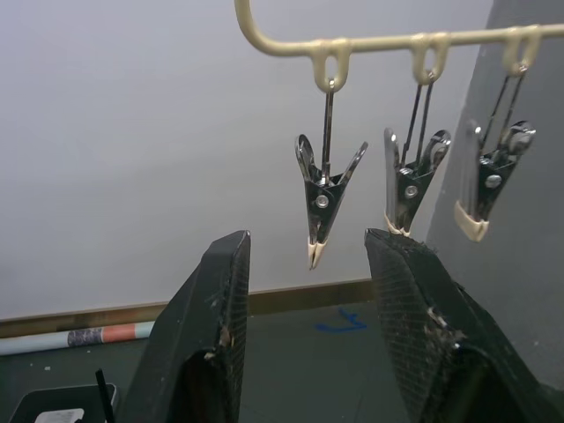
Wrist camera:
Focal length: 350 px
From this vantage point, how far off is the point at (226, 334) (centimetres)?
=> Approximately 6.3 cm.
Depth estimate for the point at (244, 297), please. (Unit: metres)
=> Looks like 0.083 m.
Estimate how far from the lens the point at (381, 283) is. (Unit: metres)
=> Approximately 0.091 m.
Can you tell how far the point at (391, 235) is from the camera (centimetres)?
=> It's roughly 9.7 cm from the lens.
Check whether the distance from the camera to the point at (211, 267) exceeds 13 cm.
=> no
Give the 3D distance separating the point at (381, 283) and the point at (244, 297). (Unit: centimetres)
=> About 3.6 cm.
